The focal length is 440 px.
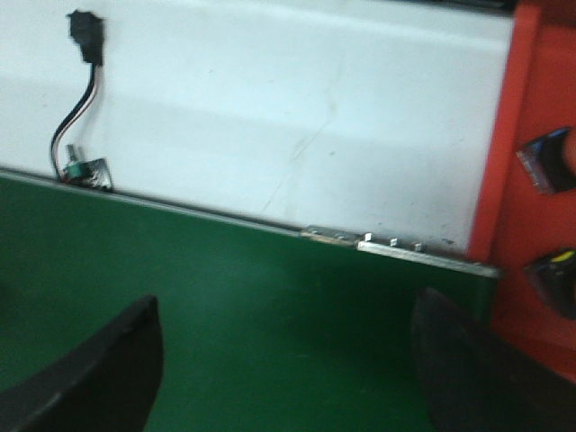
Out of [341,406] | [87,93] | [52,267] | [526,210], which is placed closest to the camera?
[341,406]

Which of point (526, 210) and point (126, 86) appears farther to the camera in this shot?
point (126, 86)

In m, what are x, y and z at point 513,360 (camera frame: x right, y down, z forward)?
(0.041, 0.028, 0.080)

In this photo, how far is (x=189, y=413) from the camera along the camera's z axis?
0.263 meters

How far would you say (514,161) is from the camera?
0.303 m

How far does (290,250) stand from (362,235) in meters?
0.081

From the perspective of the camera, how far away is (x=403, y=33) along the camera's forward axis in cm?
31.5

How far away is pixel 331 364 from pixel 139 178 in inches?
7.73

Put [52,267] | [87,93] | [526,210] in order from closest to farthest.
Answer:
[52,267] → [526,210] → [87,93]

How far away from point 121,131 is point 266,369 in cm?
20.7

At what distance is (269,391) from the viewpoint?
0.258 meters

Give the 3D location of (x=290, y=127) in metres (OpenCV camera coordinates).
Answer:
(0.004, -0.058, 0.326)

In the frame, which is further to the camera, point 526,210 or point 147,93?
point 147,93

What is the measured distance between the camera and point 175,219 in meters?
0.263

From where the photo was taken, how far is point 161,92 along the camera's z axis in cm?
33.7

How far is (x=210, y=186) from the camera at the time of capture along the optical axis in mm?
332

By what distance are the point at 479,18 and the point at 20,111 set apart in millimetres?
349

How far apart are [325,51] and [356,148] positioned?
0.074 m

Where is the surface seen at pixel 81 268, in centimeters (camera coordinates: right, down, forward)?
(-12.3, 3.8, 27.1)

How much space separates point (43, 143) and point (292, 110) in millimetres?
195

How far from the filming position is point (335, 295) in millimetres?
253

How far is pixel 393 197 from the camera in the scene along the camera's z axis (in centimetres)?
31.6

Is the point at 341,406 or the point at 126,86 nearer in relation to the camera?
the point at 341,406
